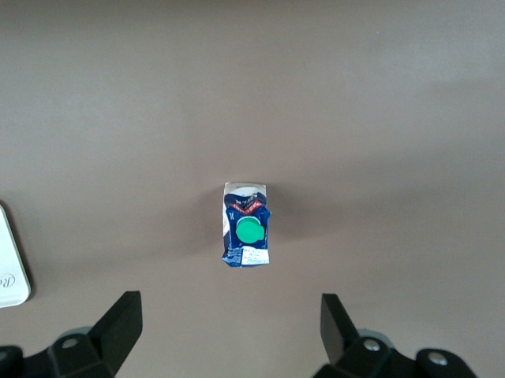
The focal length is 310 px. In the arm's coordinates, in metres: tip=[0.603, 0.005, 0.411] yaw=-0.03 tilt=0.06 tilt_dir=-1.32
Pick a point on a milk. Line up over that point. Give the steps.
Milk: pixel (245, 227)
Where the gripper would land: (241, 193)
Error right in the image ≈ 0.006 m
Error up in the image ≈ -0.029 m
Image right, in the arm's axes = (cos(yaw), sin(yaw)) = (cos(-0.03), sin(-0.03)) = (1.000, -0.030)
Image up, in the arm's axes = (-sin(yaw), cos(yaw)) = (0.030, 1.000)
Move = error right · image right + error up · image up = 0.006 · (1.000, -0.030) + (-0.029) · (0.030, 1.000) = (0.005, -0.029) m
Goal = tip + move = (0.603, 0.005) + (0.005, -0.029) = (0.608, -0.024) m
Distance to move = √(0.005² + (-0.029)²) = 0.029 m
Lined up to begin with (within 0.02 m)? 0.029 ≥ 0.02, so no
